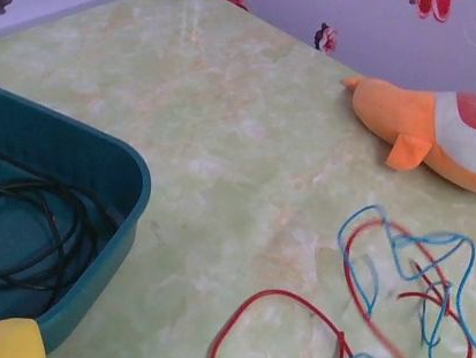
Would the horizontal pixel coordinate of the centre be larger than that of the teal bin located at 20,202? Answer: yes
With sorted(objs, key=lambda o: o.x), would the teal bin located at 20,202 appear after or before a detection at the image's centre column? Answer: before
